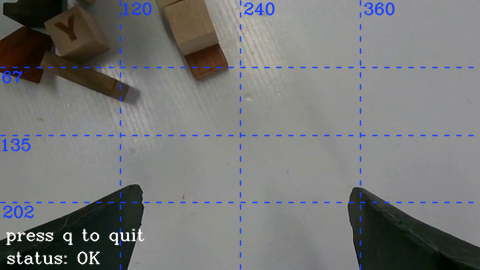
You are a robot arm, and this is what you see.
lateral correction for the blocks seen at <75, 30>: left by 13.5cm
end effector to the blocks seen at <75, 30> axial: 16.3cm
